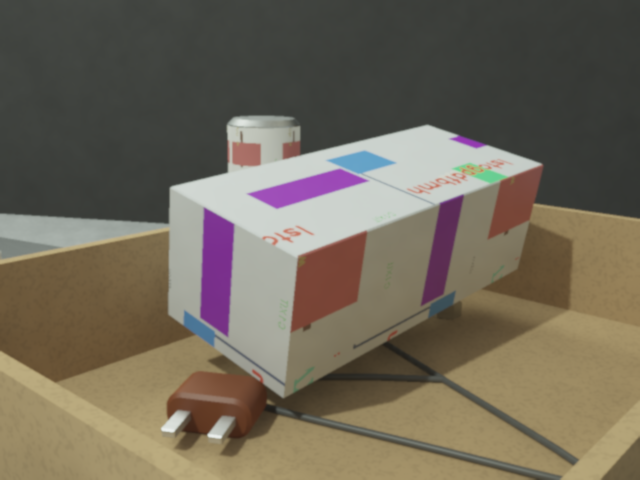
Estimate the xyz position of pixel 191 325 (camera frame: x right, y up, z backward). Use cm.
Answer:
(-6.8, -4.6, -38.0)

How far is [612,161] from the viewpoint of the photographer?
81.6cm

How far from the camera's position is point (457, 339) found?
0.457m

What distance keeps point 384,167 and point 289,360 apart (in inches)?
5.61

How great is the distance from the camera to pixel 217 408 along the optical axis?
33.0cm

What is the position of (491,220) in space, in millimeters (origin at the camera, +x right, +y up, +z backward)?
(104, 12, -431)

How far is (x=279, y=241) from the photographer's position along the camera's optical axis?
31.7 centimetres

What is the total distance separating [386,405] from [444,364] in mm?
65

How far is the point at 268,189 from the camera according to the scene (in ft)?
1.215

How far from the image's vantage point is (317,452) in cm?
32.2

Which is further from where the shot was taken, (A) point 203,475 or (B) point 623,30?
(B) point 623,30

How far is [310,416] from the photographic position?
34.8 centimetres

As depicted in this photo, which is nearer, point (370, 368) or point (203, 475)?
point (203, 475)

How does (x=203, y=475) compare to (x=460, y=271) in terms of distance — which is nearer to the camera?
(x=203, y=475)

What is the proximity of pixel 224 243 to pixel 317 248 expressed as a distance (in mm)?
51

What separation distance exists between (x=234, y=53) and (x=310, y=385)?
0.584 m

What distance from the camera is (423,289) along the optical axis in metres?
0.401
